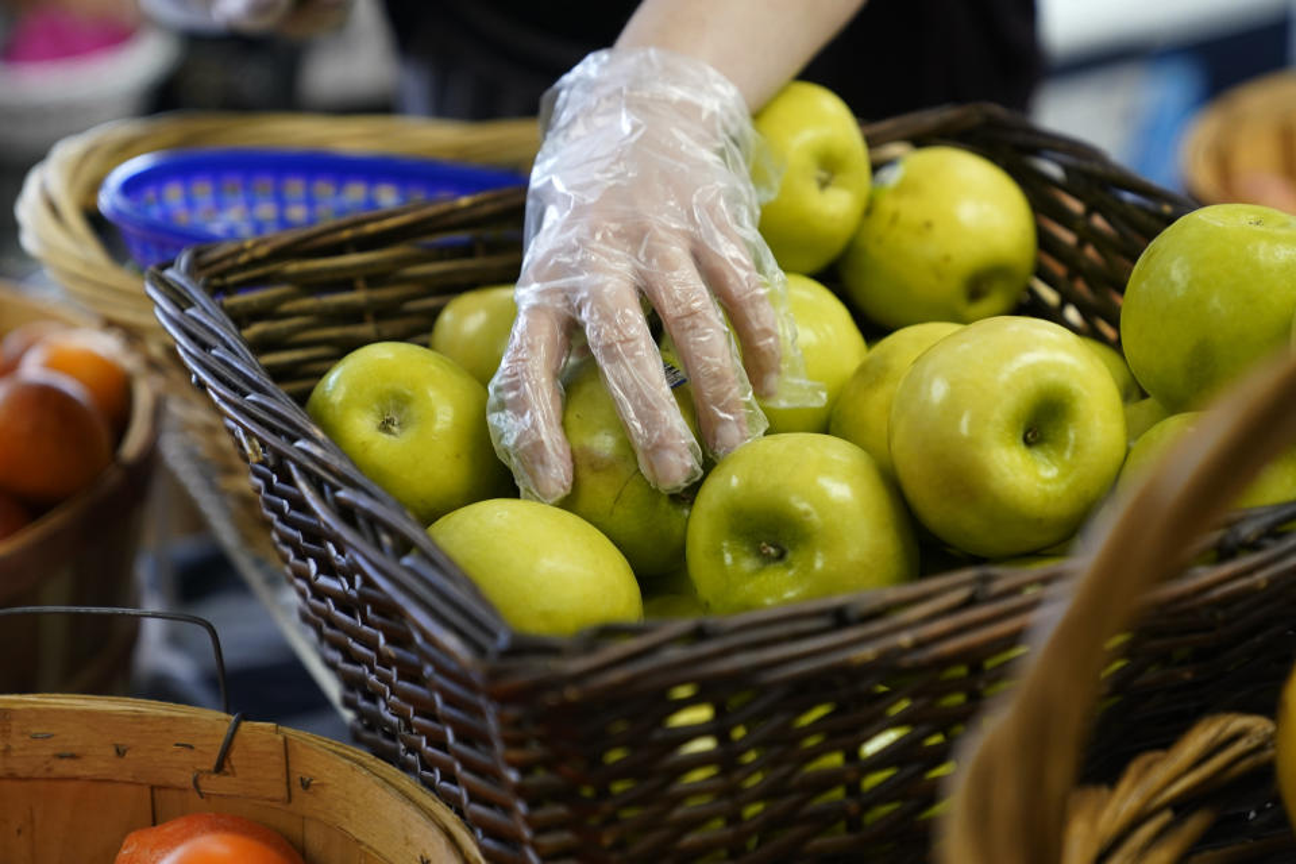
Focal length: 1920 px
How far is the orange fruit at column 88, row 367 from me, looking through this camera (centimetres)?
92.3 cm.

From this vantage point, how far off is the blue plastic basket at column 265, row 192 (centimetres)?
105.9 cm.

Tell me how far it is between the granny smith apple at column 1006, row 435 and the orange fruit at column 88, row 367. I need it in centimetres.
47.9 cm.

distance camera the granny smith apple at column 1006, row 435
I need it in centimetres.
64.9 cm.

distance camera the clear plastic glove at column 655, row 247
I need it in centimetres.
72.7 cm.

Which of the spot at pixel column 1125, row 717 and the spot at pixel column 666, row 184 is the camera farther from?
The spot at pixel column 666, row 184.

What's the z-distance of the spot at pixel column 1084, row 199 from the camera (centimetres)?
84.0 cm.

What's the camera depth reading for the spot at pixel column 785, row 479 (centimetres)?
65.7 cm.

